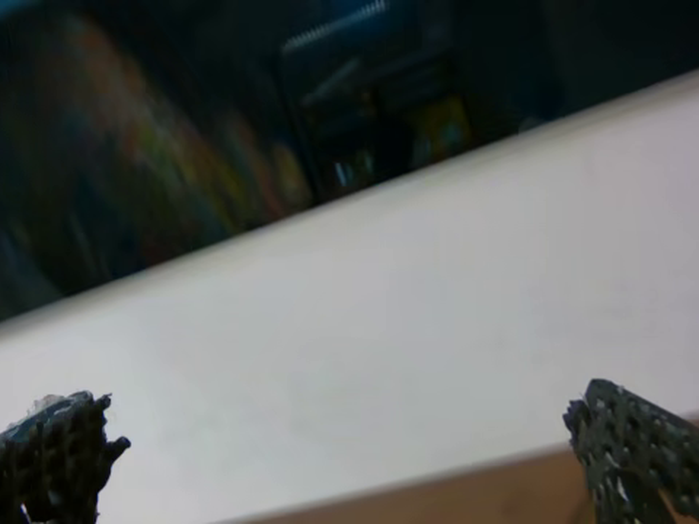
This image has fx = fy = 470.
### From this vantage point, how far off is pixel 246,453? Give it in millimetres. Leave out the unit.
666

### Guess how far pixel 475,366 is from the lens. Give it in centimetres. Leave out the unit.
61.3

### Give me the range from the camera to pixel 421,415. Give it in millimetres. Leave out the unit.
630

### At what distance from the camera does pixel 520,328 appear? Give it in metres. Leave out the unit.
0.599

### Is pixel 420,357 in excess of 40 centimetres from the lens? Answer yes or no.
yes

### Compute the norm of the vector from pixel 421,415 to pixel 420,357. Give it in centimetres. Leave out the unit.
8.0

